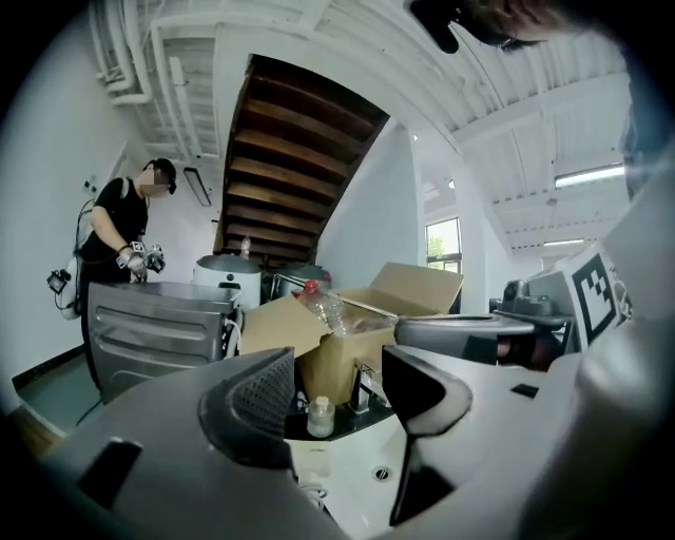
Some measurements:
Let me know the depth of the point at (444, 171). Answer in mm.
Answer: 1521 millimetres
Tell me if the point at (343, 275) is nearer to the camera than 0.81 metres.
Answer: nope
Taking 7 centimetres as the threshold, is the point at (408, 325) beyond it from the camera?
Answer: yep
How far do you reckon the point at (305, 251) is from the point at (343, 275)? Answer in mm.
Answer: 985 millimetres
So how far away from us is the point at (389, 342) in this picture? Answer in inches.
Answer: 18.9 inches
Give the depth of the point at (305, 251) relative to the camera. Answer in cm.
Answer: 245.7 centimetres
